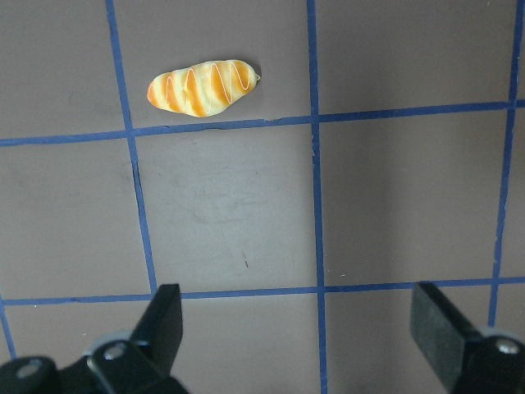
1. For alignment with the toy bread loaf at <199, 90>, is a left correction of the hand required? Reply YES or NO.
YES
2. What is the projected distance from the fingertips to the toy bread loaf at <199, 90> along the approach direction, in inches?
12.1 in
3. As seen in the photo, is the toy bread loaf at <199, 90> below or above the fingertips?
above
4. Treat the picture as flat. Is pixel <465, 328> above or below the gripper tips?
below
